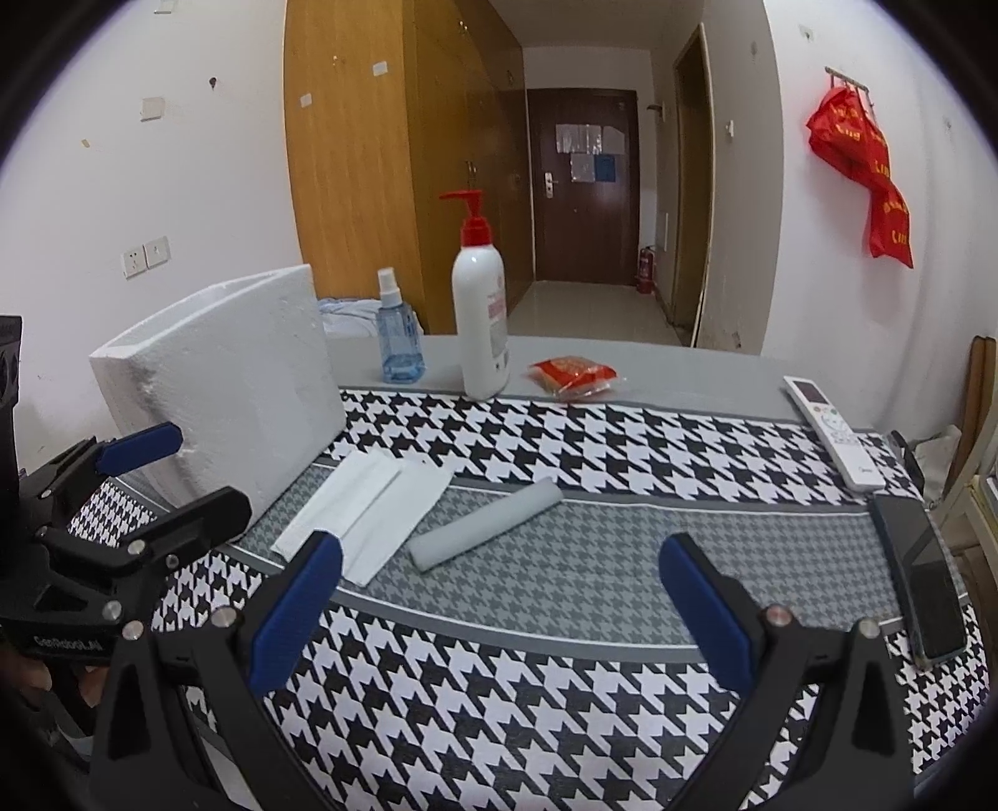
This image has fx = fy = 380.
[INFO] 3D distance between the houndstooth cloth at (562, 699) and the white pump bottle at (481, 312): 11.6 inches
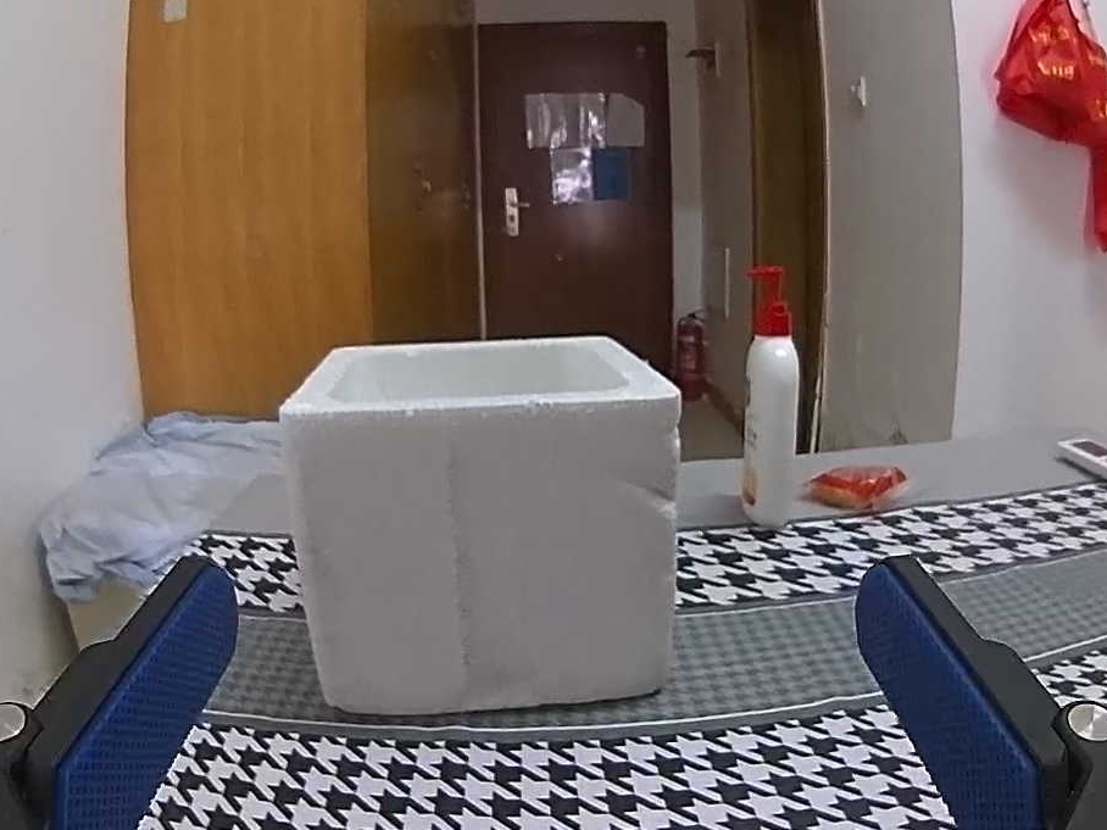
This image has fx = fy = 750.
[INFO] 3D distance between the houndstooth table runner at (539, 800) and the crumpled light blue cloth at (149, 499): 46.8 inches
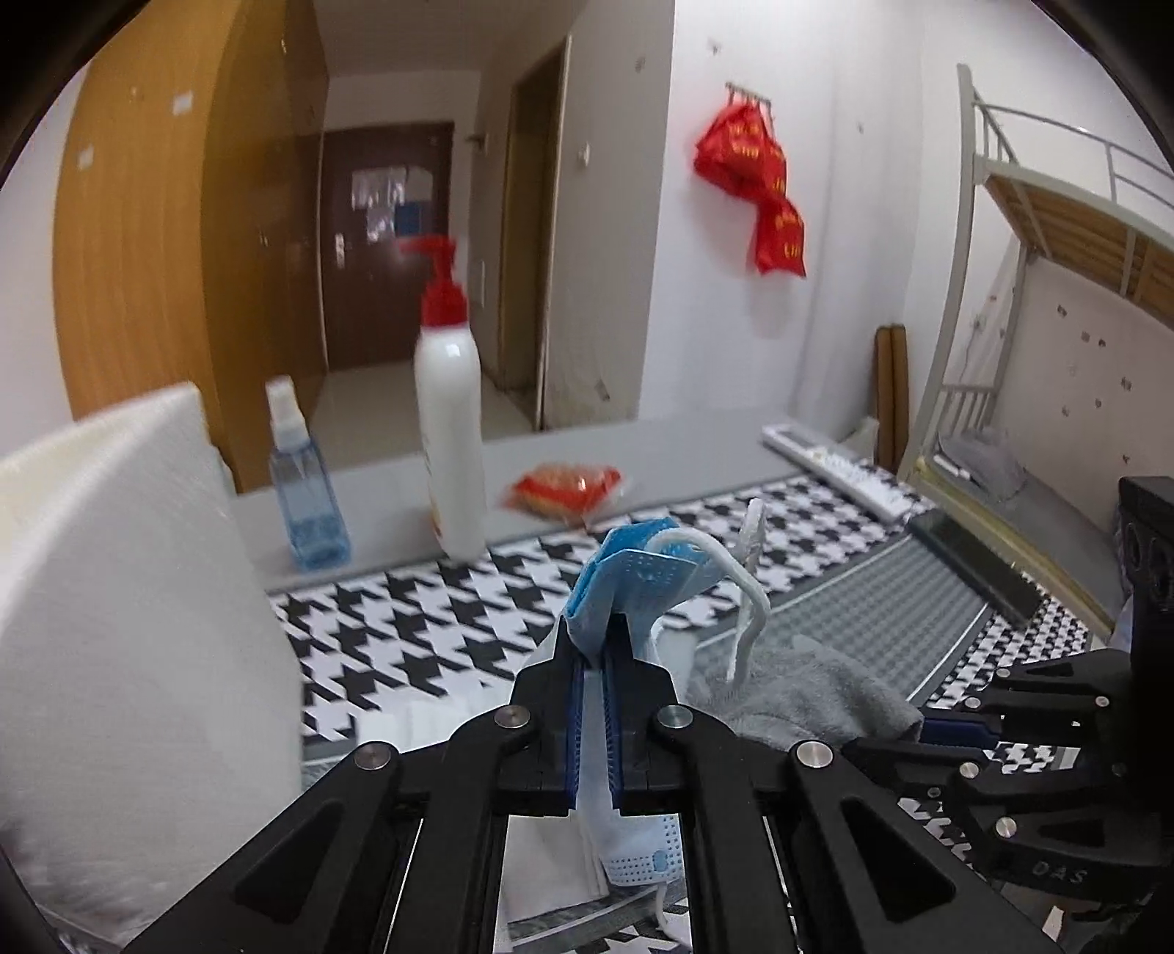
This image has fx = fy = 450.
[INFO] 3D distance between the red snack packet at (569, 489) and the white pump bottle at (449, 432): 4.6 inches
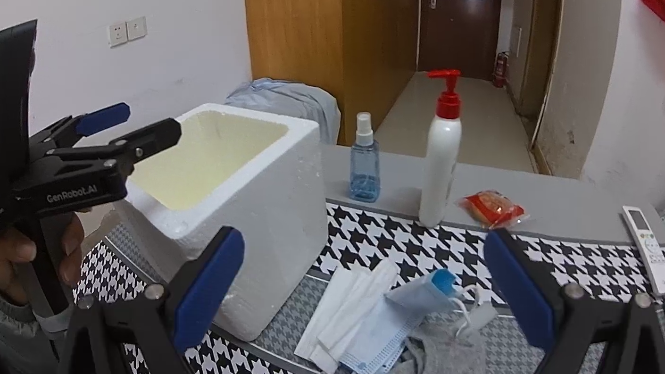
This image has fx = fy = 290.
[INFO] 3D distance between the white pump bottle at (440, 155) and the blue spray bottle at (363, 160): 4.4 inches
